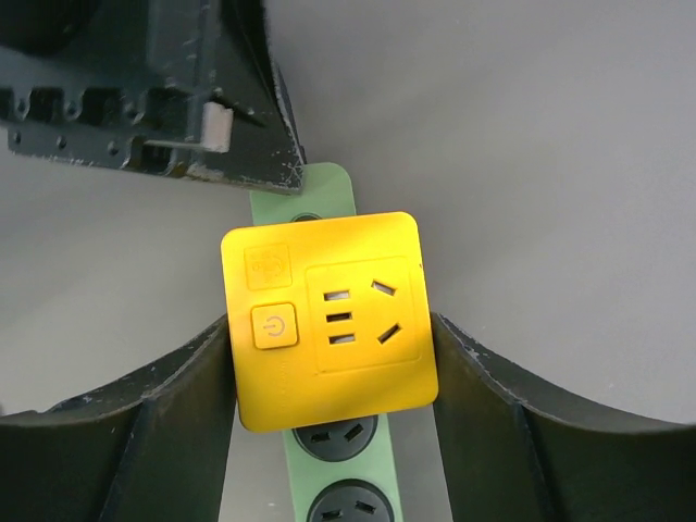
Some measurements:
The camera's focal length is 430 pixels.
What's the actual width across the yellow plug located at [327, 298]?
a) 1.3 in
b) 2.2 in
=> b)
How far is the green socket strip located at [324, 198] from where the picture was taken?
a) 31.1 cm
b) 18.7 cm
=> b)
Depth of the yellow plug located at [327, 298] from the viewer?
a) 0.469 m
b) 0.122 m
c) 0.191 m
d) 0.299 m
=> b)
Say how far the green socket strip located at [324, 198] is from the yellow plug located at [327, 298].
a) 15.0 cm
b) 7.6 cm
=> b)
